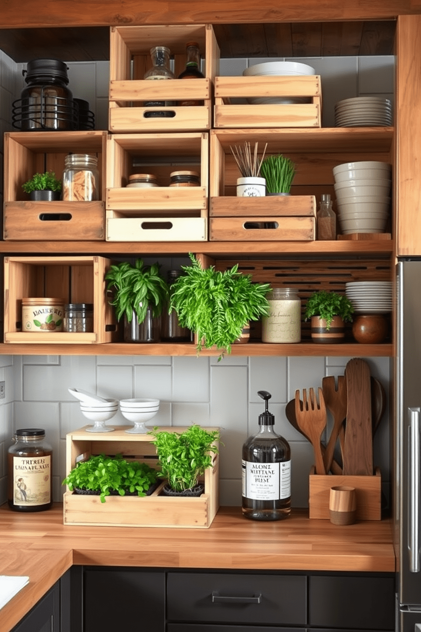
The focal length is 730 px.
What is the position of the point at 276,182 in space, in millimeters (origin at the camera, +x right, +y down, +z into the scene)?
(218, -440, 2418)

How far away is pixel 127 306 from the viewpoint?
2.43 metres

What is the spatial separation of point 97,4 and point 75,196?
62 centimetres

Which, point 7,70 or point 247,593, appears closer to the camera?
point 247,593

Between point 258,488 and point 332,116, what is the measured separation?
4.37ft

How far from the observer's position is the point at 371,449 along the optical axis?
2.48 m

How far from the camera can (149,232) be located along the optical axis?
236 centimetres

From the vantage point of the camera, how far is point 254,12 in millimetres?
2293

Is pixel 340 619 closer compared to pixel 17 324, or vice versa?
pixel 340 619

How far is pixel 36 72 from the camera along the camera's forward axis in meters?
2.45

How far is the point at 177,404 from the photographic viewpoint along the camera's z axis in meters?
2.70

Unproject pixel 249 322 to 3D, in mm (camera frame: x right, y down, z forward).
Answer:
(138, 23, 2584)

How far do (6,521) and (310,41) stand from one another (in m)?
1.90

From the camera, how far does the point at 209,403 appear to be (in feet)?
8.81

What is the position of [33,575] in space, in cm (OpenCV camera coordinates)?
(-45, 65, 185)

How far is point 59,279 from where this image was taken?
107 inches

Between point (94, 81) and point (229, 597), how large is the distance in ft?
6.09

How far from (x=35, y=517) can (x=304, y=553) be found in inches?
37.0

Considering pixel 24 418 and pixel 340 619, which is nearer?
pixel 340 619

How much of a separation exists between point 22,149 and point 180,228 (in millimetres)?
682

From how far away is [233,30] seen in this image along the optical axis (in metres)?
2.41
